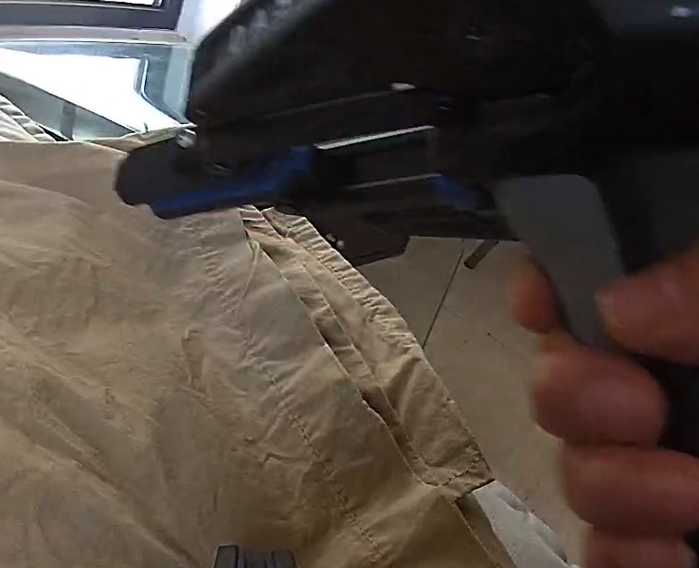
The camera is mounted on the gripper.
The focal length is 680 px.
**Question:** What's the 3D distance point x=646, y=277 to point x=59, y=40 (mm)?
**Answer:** 955 mm

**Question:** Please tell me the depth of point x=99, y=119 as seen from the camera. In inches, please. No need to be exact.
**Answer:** 24 in

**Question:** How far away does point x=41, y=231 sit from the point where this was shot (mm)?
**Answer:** 201 mm

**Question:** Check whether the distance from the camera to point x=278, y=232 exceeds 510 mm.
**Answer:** Nope

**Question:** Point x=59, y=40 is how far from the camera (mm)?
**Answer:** 870 mm

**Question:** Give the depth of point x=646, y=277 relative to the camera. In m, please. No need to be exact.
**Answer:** 0.11 m

